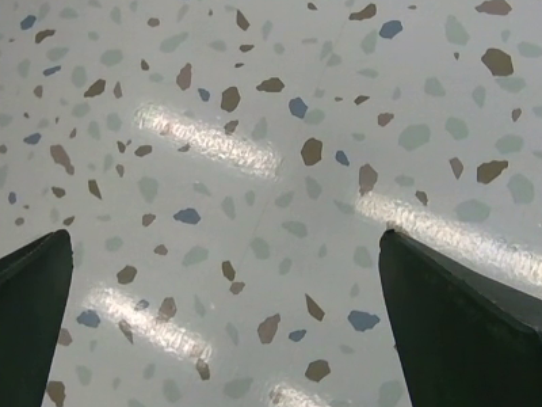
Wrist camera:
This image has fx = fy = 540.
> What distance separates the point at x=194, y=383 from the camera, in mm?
354 mm
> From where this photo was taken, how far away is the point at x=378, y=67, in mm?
360 mm
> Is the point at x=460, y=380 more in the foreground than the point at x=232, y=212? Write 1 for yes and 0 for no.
1
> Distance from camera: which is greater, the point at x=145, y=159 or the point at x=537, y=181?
The point at x=145, y=159
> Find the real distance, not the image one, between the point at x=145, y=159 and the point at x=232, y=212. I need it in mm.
78 mm
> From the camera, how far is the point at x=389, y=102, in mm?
355 mm
